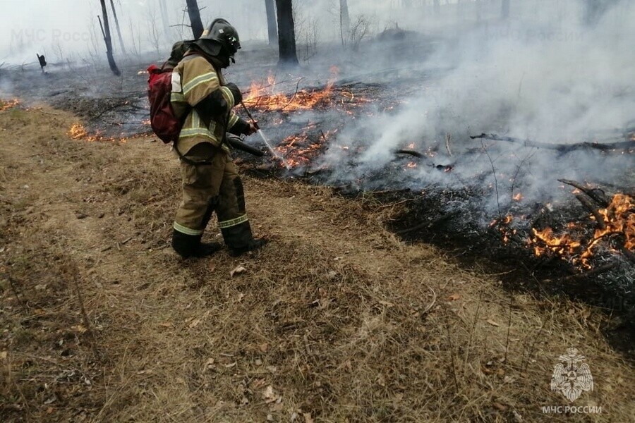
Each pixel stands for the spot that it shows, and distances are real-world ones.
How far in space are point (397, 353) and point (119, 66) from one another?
26.1 metres

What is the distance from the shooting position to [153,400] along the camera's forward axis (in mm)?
2492

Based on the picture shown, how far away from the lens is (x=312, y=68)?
1402 cm

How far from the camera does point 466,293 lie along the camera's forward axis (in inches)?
128

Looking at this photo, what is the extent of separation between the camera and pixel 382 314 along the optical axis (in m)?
3.00

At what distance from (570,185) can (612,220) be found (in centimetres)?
83

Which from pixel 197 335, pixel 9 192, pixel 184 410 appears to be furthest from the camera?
pixel 9 192

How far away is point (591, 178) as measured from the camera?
4238 millimetres

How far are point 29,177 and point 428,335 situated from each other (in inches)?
286

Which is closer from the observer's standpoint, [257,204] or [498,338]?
[498,338]

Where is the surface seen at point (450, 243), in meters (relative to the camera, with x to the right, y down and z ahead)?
(1.43, 0.34, 3.95)

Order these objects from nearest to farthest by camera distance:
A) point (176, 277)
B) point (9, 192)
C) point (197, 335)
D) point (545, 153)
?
point (197, 335), point (176, 277), point (545, 153), point (9, 192)

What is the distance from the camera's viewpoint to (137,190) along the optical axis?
573cm

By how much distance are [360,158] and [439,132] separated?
143cm

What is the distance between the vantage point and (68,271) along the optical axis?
3.82 metres

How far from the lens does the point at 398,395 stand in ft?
7.98

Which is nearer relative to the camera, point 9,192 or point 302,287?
point 302,287

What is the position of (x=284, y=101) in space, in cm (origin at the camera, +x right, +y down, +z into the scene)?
(-81, -271, 909)

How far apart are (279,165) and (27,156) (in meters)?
5.63

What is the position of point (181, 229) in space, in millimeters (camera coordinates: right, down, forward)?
(-1368, 181, 3711)

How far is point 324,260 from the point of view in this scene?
3.71 meters

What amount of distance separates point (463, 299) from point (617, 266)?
4.50ft
